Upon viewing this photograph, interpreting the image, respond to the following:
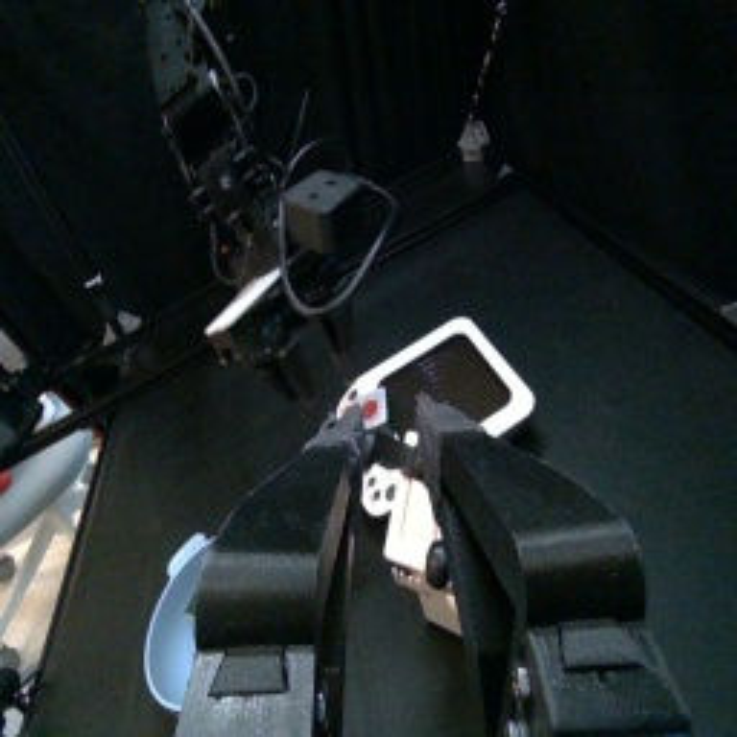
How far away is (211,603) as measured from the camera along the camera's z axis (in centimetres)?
6.0

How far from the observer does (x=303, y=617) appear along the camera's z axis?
0.195 feet
